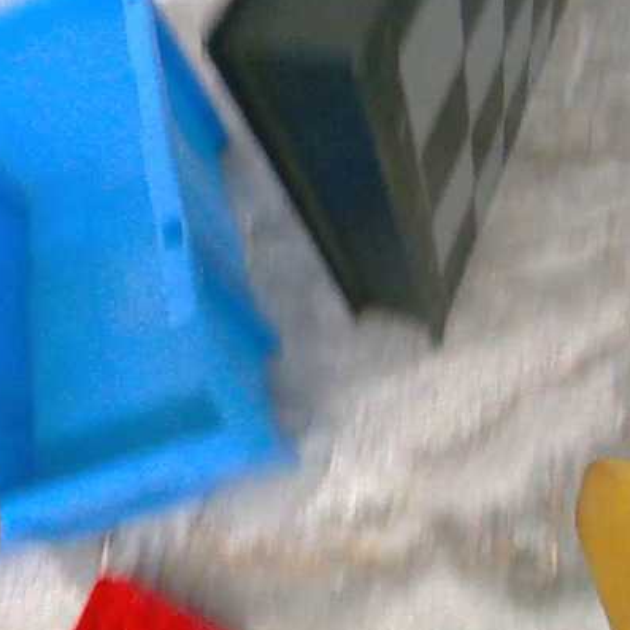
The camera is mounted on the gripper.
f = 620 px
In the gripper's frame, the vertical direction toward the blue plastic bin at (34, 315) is down.
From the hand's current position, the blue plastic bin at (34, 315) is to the left.
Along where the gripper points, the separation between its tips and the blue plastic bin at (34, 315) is 24 cm.
